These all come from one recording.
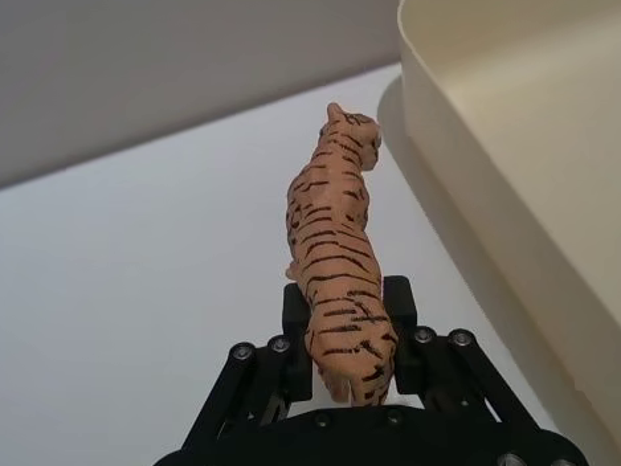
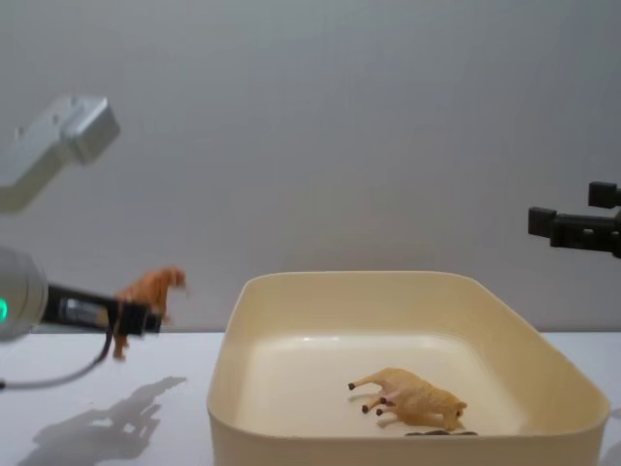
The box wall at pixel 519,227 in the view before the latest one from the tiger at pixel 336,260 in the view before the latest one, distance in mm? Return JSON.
{"value_mm": 102}
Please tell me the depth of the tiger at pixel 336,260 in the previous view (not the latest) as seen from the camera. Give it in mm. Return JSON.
{"value_mm": 160}
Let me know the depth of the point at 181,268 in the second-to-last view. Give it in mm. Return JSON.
{"value_mm": 278}
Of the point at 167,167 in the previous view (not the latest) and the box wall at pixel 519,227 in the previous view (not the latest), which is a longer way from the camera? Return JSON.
{"value": "point at 167,167 in the previous view (not the latest)"}
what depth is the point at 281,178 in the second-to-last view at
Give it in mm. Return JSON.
{"value_mm": 313}
